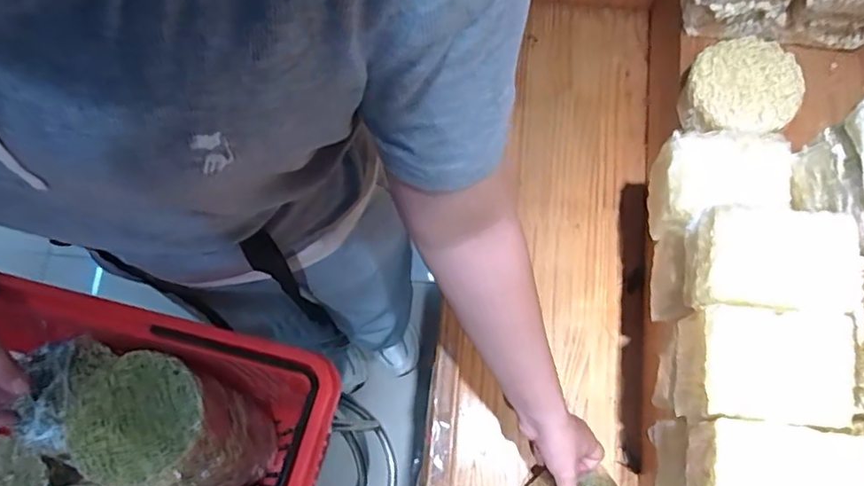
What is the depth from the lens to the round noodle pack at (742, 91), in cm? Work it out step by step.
Opposite edges: (682, 86), (805, 86)
Physical size across the line of sight ≈ 13.0 cm
Size in the image = 805 − 682 = 123 px
Focal length ≈ 580 px
Distance = focal length × physical size / size in the image = 580 × 13.0 / 123 = 61.3 cm
